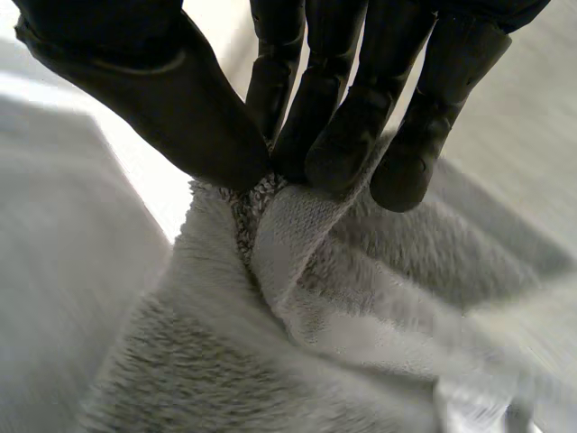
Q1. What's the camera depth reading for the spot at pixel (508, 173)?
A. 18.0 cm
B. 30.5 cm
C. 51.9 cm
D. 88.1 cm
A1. C. 51.9 cm

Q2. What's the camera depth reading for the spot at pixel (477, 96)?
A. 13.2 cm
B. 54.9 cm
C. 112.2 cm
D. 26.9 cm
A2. B. 54.9 cm

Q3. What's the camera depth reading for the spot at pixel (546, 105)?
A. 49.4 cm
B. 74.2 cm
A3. A. 49.4 cm

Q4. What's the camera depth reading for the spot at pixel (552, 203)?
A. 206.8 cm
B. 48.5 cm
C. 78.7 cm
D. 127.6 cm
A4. B. 48.5 cm

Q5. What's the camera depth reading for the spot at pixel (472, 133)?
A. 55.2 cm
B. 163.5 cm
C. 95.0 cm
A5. A. 55.2 cm

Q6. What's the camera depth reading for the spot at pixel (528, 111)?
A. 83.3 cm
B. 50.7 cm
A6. B. 50.7 cm

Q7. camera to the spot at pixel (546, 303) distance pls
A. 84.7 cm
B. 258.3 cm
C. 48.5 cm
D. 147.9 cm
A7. C. 48.5 cm

